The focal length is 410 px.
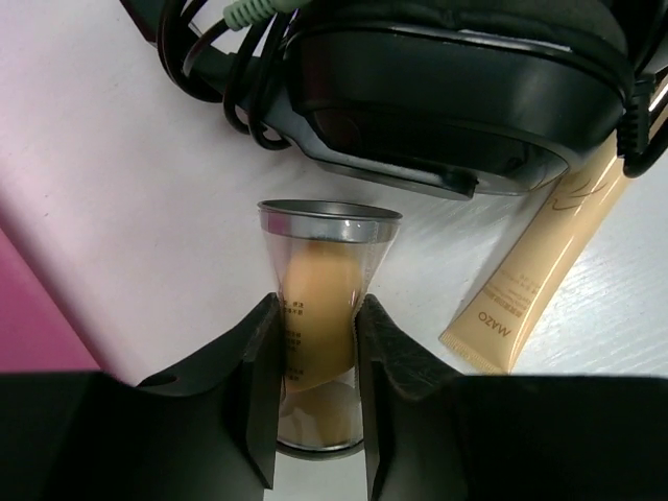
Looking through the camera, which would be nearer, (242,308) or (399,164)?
(399,164)

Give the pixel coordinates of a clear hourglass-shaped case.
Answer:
(329, 271)

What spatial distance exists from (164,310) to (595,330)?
17.9 centimetres

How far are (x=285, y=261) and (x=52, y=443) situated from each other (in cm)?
9.3

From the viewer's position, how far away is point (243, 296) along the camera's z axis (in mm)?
173

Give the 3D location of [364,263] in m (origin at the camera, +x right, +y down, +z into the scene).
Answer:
(0.008, 0.002, 0.123)

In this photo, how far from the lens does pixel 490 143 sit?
0.305 ft

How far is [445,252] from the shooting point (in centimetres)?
16.2

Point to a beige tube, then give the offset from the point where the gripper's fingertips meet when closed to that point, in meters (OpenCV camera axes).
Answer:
[543, 271], offset (0.080, -0.011, -0.003)

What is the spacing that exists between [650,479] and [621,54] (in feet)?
0.302

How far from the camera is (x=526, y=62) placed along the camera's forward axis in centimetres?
8.3

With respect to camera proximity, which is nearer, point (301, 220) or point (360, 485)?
point (301, 220)

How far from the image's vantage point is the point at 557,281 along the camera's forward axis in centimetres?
14.8

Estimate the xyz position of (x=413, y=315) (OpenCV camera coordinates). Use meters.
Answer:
(0.032, 0.024, 0.168)

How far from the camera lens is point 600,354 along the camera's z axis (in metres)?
0.163

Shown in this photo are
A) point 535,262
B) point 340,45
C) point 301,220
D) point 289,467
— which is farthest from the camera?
point 289,467

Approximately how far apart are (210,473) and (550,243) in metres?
0.134

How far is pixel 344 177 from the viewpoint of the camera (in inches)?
6.30

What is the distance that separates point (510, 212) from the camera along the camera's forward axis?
0.513 ft
